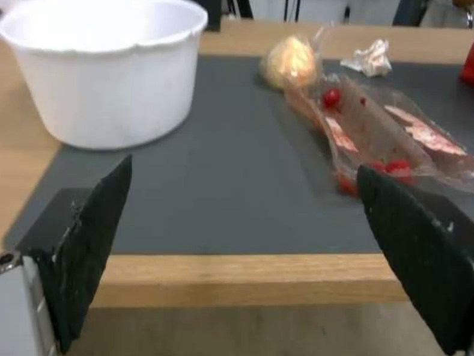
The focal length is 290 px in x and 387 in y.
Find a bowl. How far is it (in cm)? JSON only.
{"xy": [104, 65], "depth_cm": 26.6}
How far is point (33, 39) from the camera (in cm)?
34.8
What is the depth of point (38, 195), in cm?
26.9
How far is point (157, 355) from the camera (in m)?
1.01
